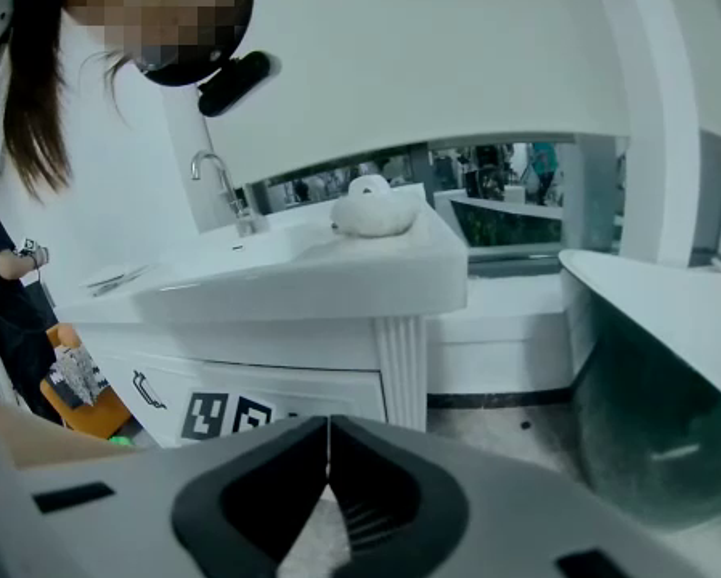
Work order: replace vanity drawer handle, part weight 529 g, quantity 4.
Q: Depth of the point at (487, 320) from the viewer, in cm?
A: 74.4 cm
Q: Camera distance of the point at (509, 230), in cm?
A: 104.9 cm
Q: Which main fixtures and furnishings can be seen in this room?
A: Sink, tap, vanity cabinet, bathtub, window
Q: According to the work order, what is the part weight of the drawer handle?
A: 529 g
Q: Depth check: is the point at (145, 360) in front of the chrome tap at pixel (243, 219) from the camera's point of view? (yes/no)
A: Yes
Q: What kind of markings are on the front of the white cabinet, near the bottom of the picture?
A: Black-and-white square marker patterns
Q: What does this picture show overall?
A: A gripper's camera looks across a bathroom-like room with a white sink vanity, a bathtub with a green side, a window, and people partly in view at the left.
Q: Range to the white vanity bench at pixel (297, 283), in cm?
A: 20.5 cm
